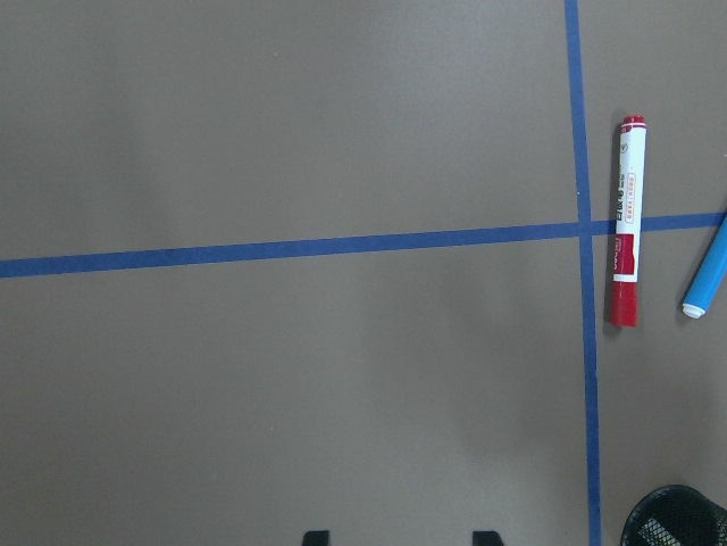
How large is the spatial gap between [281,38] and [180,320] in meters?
0.181

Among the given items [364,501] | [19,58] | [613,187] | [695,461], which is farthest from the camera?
[695,461]

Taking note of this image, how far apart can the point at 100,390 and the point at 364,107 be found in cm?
23.4

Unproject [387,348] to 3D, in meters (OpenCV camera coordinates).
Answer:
(0.016, 0.048, 0.343)

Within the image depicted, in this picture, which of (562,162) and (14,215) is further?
(562,162)

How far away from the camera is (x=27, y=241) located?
29.9cm

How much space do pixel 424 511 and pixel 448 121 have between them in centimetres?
25.9

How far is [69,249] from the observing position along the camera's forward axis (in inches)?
11.94

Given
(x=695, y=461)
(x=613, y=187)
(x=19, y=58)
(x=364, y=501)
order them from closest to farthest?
(x=19, y=58)
(x=364, y=501)
(x=613, y=187)
(x=695, y=461)

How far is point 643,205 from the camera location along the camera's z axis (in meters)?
0.374

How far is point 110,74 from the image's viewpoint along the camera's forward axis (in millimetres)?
302

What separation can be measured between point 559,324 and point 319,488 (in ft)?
0.641

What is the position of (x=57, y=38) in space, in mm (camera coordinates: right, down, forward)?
(-173, -134, 296)

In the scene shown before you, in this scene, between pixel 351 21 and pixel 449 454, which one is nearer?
pixel 351 21

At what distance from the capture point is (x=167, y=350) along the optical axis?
31.7cm

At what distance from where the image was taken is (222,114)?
316mm

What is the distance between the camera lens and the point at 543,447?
36.9 centimetres

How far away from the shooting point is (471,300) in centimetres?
35.3

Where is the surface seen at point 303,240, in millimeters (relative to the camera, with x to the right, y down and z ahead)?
(-37, -22, 329)

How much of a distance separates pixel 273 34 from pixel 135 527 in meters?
0.310

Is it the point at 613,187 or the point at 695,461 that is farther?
the point at 695,461

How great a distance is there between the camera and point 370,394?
34.2 centimetres

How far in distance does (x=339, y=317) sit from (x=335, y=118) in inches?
4.91
